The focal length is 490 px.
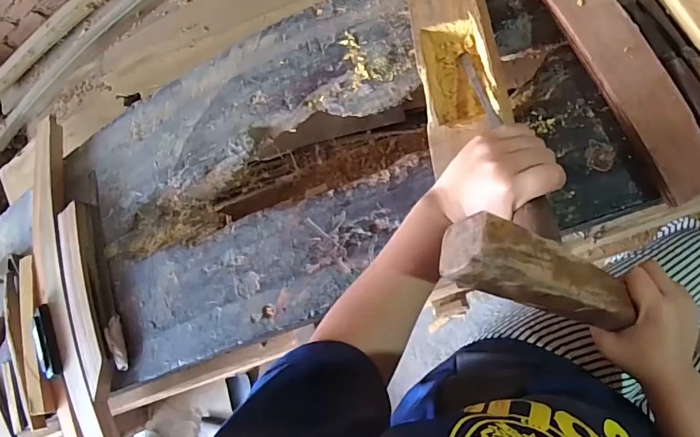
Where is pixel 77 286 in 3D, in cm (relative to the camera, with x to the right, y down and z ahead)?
(-41.3, 7.8, 64.0)

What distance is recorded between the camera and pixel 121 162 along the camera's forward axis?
27.25 inches

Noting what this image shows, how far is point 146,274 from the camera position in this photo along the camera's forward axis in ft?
2.088

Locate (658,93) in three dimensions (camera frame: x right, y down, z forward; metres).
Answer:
(0.308, -0.143, 0.426)

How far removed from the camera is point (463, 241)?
314 millimetres

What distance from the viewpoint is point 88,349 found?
612 millimetres

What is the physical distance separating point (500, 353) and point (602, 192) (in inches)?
7.94

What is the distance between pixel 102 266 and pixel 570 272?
25.28 inches

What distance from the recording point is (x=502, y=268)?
0.997 ft

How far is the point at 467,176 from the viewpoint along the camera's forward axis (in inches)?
16.03

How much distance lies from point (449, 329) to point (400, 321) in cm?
77.8

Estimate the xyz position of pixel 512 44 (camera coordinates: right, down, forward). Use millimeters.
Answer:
(180, -214, 538)

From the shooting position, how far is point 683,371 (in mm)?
326

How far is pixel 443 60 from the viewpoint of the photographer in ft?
1.703

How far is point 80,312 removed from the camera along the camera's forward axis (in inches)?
24.83
